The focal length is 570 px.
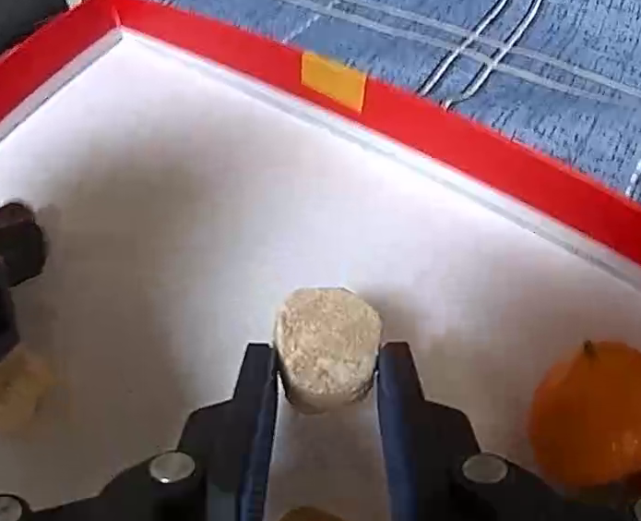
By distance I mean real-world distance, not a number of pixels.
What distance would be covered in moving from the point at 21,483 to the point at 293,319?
9.2 cm

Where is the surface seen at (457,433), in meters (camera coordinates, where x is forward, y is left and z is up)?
(0.088, -0.022, -0.028)

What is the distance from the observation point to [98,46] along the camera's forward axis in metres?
0.23

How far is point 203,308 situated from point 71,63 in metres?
0.14

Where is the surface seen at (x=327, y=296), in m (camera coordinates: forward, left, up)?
(0.128, -0.002, -0.008)

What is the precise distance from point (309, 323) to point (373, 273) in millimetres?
41

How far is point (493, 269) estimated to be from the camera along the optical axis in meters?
0.16

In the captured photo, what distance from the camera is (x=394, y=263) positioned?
160mm

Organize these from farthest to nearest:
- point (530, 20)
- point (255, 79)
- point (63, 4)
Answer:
point (63, 4) → point (530, 20) → point (255, 79)

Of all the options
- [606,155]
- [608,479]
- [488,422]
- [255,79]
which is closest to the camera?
[608,479]

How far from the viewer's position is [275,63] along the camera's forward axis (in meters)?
0.18

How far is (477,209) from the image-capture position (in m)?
0.17

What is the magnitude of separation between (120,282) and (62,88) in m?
0.11

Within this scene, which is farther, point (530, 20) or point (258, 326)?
point (530, 20)

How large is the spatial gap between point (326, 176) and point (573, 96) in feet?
0.33

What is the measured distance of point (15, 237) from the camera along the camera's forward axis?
15.5cm

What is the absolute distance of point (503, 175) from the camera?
15.7 cm

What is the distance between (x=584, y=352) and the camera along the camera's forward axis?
0.11 meters

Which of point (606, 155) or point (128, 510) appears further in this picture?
point (606, 155)

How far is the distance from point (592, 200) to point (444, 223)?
0.147ft

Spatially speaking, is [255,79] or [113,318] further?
[255,79]

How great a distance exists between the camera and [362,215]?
0.17m

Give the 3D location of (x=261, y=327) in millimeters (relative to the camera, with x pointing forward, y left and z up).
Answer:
(154, 16, -18)
